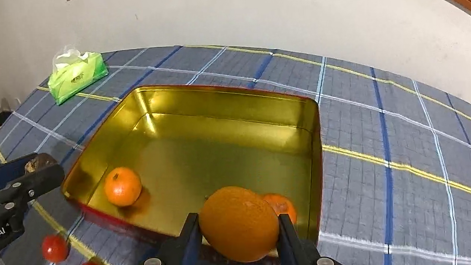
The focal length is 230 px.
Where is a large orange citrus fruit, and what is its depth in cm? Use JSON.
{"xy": [239, 225], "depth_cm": 10.0}
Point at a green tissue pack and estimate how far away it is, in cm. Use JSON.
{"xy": [74, 70], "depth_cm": 35.6}
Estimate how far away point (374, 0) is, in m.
0.36
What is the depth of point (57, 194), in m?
0.23
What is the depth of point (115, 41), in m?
0.64
